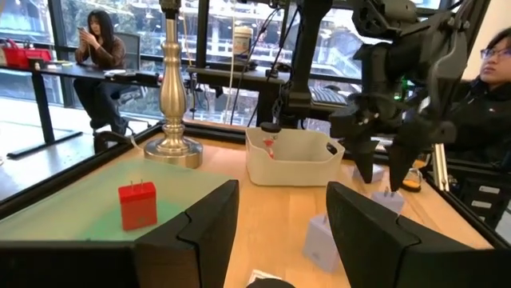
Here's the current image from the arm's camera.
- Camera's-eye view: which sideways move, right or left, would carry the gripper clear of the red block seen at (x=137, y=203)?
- right
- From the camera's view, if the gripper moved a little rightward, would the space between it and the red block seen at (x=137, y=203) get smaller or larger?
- larger
